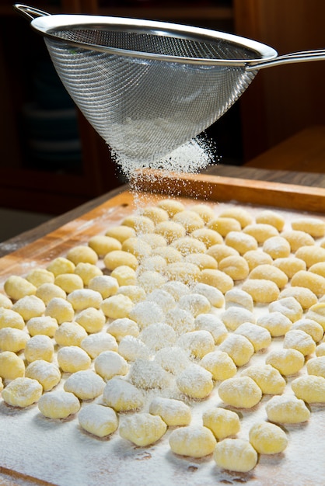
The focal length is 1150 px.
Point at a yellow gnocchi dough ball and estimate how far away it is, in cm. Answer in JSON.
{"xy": [192, 441], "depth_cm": 65.6}
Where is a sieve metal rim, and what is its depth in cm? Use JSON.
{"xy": [150, 28], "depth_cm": 77.8}
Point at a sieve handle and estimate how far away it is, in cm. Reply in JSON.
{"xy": [29, 12], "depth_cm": 76.4}
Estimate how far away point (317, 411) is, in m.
0.693
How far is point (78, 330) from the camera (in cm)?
78.1
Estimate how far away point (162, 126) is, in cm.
76.0
